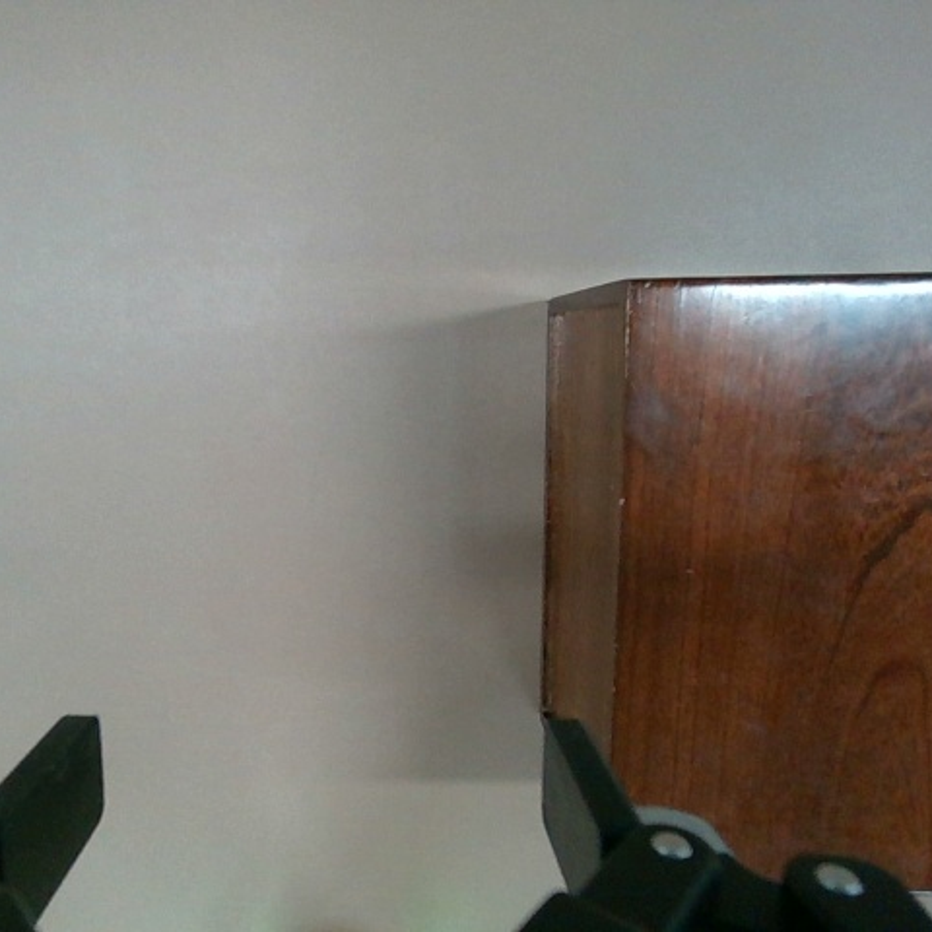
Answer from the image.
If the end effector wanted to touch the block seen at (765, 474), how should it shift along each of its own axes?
right by 215mm, then up by 42mm, then forward by 228mm
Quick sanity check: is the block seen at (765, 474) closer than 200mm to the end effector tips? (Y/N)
N
